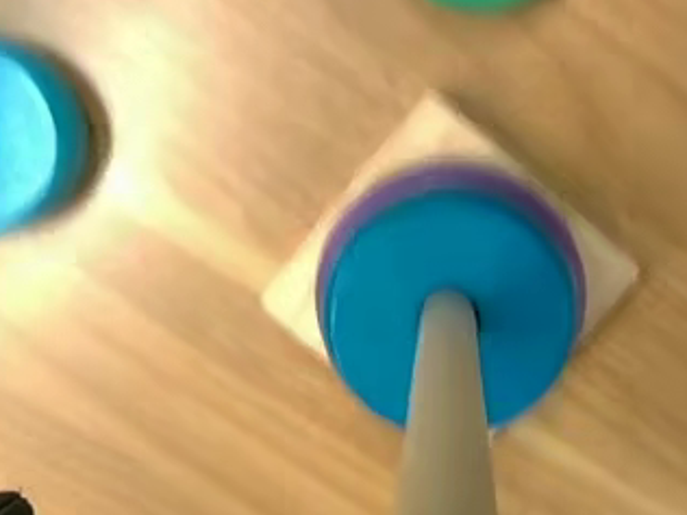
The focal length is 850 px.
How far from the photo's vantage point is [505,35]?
259 mm

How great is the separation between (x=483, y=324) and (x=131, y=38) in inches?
5.98

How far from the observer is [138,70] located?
27.3 centimetres

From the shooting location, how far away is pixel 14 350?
0.295 meters

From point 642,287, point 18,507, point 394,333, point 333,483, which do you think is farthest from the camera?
point 333,483

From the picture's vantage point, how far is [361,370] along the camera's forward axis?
199mm

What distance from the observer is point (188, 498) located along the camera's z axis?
29.9 centimetres

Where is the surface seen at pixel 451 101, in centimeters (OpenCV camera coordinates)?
(3.4, -5.0, 26.4)

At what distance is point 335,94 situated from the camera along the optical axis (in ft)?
0.879

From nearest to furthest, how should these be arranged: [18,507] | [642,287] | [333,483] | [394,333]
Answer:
[18,507]
[394,333]
[642,287]
[333,483]

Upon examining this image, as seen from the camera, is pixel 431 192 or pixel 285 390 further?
pixel 285 390

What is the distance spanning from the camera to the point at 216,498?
29.8cm

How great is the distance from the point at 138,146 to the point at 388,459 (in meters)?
0.133

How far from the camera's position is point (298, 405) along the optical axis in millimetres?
288

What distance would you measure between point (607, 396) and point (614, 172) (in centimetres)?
7.5

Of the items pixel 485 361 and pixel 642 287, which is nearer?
pixel 485 361

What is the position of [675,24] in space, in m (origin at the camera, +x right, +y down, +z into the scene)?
(0.103, -0.072, 0.253)

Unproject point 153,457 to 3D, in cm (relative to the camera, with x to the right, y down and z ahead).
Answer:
(-6.5, 6.9, 29.7)

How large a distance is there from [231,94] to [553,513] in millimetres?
177

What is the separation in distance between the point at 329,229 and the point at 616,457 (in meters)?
0.125

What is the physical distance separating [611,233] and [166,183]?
145mm

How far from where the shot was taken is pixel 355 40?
26.4 cm

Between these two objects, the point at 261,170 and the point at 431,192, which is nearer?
the point at 431,192
